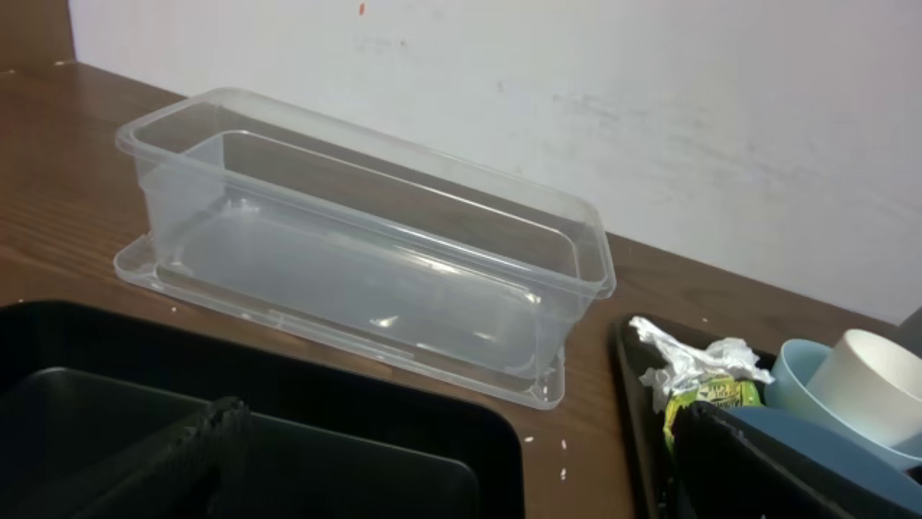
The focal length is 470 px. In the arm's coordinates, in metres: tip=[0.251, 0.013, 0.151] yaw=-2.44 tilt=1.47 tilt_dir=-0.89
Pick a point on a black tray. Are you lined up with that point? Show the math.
Black tray: at (376, 449)
Where the gripper would land if lowered vertically: below the image
Offset right in the image ~ -0.005 m
Offset up in the image ~ 0.105 m
Image right, in the arm's axes = (cos(yaw), sin(yaw)) = (cos(-2.44), sin(-2.44)) = (-0.764, -0.645)
Image up, in the arm's axes = (-sin(yaw), cos(yaw)) = (0.645, -0.764)
Move = offset right * image right + offset up * image up = -0.005 * (-0.764, -0.645) + 0.105 * (0.645, -0.764) = (0.072, -0.077) m
Target = tip + move = (0.251, 0.013) + (0.072, -0.077) = (0.323, -0.064) m
Length of the move = sqrt(0.072**2 + (-0.077)**2) = 0.105 m
Lined up (within 0.02 m)? 0.105 >= 0.02, so no
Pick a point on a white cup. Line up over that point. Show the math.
White cup: at (866, 382)
Where the gripper would land if lowered vertically: below the image
Offset right in the image ~ 0.325 m
Offset up in the image ~ 0.176 m
Image right, in the arm's axes = (cos(yaw), sin(yaw)) = (cos(-2.44), sin(-2.44)) = (-0.764, -0.645)
Image up, in the arm's axes = (-sin(yaw), cos(yaw)) = (0.645, -0.764)
Move = offset right * image right + offset up * image up = 0.325 * (-0.764, -0.645) + 0.176 * (0.645, -0.764) = (-0.135, -0.344) m
Target = tip + move = (0.251, 0.013) + (-0.135, -0.344) = (0.116, -0.331) m
Length of the move = sqrt((-0.135)**2 + (-0.344)**2) = 0.370 m
Lined up before the move (within 0.02 m)? 0.370 >= 0.02, so no
